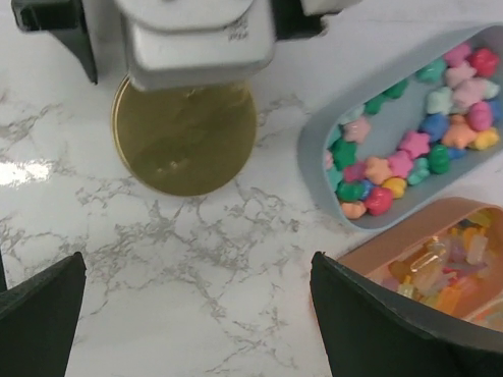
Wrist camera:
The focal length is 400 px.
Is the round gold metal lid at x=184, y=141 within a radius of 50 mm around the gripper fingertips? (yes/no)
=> no
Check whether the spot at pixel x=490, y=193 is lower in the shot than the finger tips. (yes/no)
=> no
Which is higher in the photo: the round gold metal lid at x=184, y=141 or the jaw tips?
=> the round gold metal lid at x=184, y=141
